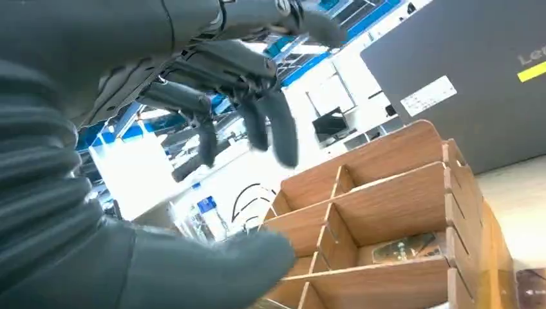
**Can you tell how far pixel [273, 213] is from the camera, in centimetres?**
Its depth is about 34.3 centimetres.

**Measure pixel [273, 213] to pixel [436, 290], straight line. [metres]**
I'd say 0.211 metres.

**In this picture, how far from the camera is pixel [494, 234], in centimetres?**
I'd estimate 21.4 centimetres.

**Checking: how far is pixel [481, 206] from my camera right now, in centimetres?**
Somewhere near 21.5 centimetres.

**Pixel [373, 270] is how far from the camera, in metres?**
0.174 metres from the camera.

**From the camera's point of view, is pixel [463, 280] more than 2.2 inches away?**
yep

